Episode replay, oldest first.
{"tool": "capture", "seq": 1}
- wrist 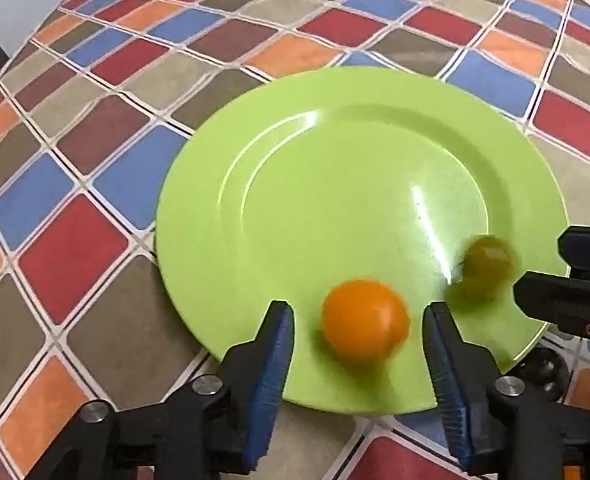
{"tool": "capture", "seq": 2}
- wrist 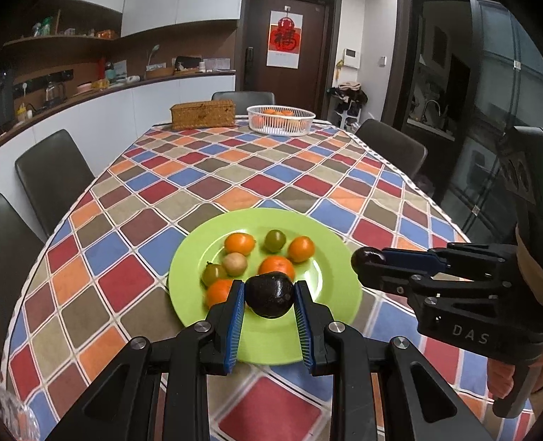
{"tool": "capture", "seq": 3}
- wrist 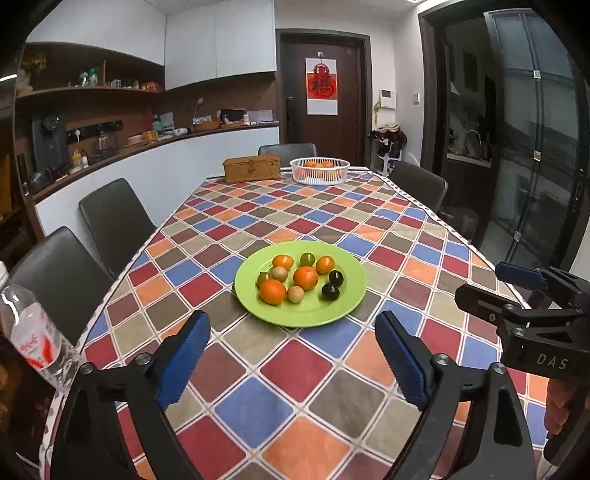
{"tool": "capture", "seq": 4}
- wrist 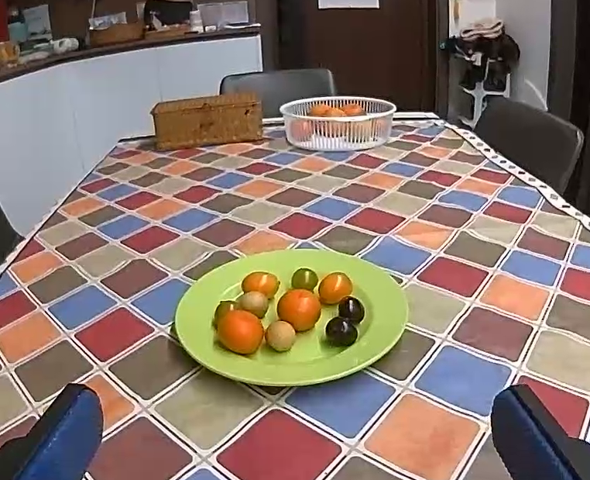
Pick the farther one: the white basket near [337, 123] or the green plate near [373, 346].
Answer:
The white basket, it's more distant.
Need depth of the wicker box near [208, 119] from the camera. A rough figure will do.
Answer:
The wicker box near [208, 119] sits about 41 in away.
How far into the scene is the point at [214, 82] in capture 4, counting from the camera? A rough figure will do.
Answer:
Around 78 in.
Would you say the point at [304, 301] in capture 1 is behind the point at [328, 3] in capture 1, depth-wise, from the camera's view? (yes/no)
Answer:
no
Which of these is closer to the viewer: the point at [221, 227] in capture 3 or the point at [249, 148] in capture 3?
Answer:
That would be the point at [221, 227] in capture 3.
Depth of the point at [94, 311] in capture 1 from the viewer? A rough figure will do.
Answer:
Close to 7 in.
